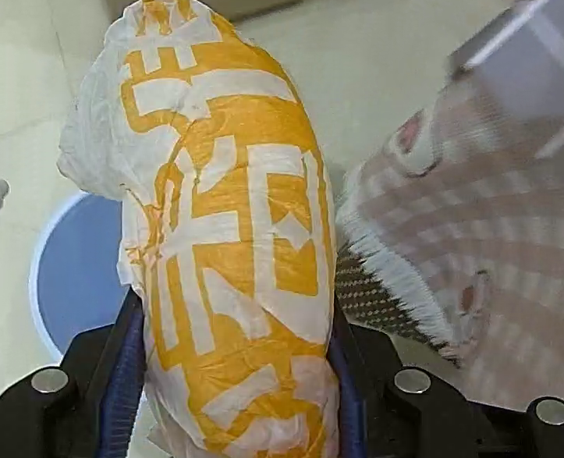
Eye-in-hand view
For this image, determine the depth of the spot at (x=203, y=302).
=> 8.7 cm.
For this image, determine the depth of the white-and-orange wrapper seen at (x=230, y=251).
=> 9.1 cm.
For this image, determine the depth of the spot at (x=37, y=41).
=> 84.5 cm.
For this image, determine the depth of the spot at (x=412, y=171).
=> 23.3 cm.
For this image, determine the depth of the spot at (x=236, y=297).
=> 8.7 cm.
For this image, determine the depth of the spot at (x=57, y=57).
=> 83.8 cm.
